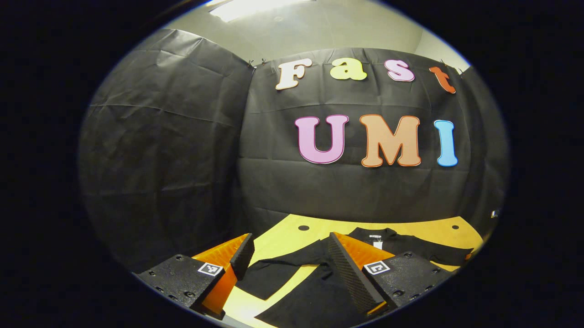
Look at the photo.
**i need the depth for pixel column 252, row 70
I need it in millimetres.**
That's 1007 millimetres.

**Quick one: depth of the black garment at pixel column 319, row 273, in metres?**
Roughly 0.283 metres from the viewpoint.

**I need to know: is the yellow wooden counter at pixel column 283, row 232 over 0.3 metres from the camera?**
Yep

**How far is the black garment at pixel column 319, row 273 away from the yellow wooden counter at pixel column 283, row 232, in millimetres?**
They're about 285 millimetres apart.

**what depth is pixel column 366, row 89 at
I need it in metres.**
Looks like 0.628 metres.

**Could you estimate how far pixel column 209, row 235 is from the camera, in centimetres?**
Depth: 64.1 centimetres.

